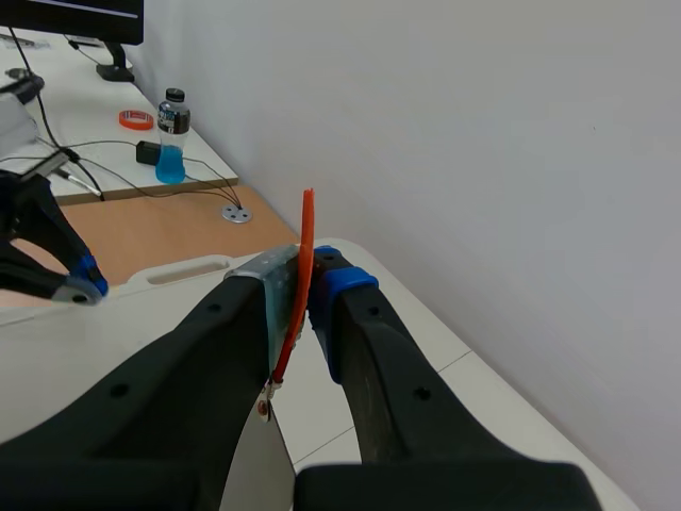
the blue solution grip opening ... 0.06 m.
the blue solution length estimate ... 0.09 m.
